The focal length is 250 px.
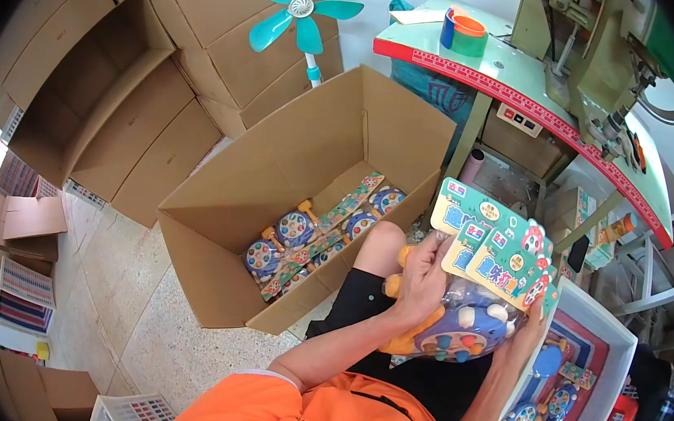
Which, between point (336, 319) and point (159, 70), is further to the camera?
point (159, 70)

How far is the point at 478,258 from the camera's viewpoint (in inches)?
9.96

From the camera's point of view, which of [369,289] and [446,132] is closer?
[369,289]

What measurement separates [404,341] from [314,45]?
0.91 metres

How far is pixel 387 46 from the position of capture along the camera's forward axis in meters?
0.47

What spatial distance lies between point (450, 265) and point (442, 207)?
0.07m

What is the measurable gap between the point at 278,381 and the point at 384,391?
23.2cm

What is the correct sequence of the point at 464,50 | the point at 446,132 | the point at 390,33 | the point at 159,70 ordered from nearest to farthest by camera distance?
the point at 464,50 < the point at 390,33 < the point at 446,132 < the point at 159,70

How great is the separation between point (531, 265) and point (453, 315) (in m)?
0.14

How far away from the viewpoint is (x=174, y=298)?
1024 millimetres

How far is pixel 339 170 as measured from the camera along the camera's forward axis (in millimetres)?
1116

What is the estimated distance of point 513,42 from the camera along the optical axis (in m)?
0.43

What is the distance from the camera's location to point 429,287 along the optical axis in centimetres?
26.7

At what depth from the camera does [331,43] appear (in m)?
1.25

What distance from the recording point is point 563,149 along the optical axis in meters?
0.75

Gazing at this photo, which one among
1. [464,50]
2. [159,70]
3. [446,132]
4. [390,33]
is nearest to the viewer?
[464,50]

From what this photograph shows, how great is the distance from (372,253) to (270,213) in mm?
614

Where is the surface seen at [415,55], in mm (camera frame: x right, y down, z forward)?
(168, -336, 447)

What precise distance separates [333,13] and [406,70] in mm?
330

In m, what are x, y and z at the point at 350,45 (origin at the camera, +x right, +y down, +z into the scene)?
(0.074, -0.931, 1.190)

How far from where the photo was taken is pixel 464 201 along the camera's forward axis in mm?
281

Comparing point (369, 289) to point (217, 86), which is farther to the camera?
point (217, 86)

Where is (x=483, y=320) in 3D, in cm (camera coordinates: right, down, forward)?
(21.2, 15.6, 29.0)
